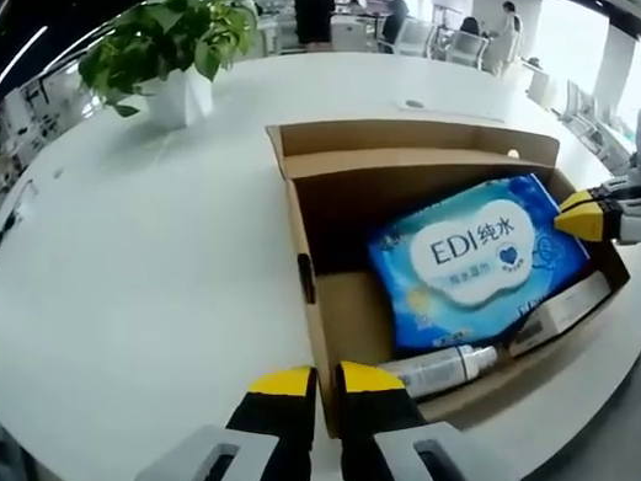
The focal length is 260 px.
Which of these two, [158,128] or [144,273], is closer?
[144,273]

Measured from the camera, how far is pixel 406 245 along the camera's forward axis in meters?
0.193

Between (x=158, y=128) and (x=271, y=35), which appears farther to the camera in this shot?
(x=271, y=35)

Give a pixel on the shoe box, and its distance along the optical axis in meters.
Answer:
(330, 315), 0.197 meters

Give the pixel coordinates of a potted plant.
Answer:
(169, 42)

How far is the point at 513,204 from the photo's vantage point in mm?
175

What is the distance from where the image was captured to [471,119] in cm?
44.4

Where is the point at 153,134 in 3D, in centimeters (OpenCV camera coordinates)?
(-36.1, -23.1, 44.3)

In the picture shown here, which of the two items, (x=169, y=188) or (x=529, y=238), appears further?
(x=169, y=188)

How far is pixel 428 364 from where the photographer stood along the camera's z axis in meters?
0.146

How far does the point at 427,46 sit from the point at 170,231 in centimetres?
298.1

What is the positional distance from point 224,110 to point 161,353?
0.478 metres

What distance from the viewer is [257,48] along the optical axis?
7.378ft

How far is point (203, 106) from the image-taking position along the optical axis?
0.450 metres

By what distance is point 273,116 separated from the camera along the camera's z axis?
1.412 ft

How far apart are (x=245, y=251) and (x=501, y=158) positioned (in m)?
0.294

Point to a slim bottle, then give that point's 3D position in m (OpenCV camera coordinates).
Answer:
(448, 369), at (0.085, 0.085, 0.142)

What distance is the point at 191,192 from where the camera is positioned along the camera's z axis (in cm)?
30.6

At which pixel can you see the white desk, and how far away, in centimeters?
(145, 278), 22.7 centimeters

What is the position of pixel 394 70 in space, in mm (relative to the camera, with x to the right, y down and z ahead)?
(222, -525, 654)

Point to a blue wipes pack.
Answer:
[471,258]

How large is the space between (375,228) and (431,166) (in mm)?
69
